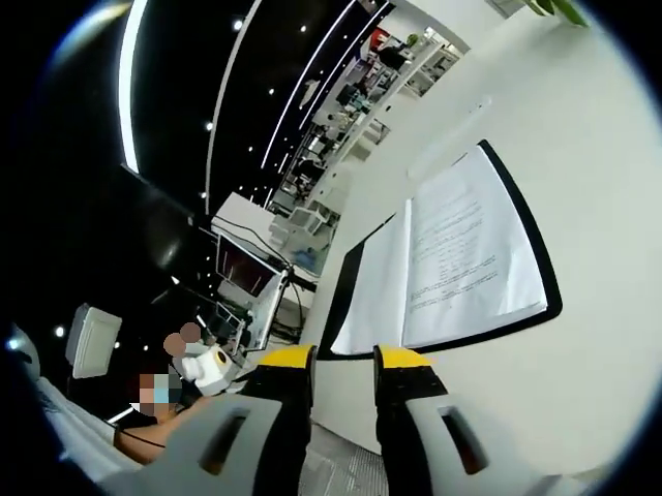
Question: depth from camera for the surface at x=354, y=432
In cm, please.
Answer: 24

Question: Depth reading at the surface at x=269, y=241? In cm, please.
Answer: 435

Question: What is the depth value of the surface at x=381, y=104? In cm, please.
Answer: 209

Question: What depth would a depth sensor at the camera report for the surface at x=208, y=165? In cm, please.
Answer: 306

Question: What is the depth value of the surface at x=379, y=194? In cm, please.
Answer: 67

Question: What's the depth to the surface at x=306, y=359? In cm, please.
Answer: 9

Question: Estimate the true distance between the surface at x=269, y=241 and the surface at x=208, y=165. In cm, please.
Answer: 198

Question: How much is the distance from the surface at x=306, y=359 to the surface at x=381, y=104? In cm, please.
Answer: 271

